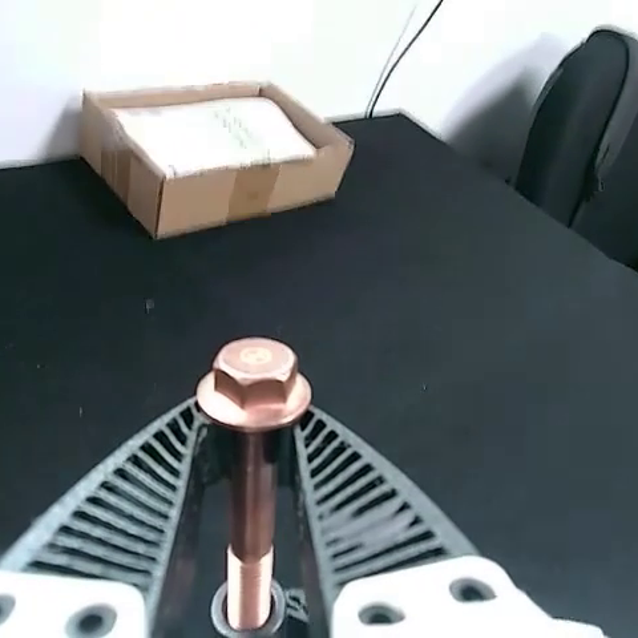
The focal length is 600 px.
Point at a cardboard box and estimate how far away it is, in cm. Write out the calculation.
Position in the image: (212, 198)
Edges: (91, 166), (351, 150)
Apparent span = sqrt((351 - 91)**2 + (166 - 150)**2) = 260 px
Actual span ~ 19.8 cm
Depth = focal length * actual span / apparent span = 600 * 19.8 / 260 = 45.7 cm
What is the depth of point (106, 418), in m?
0.303
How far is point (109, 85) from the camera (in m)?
0.423
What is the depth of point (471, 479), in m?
0.354
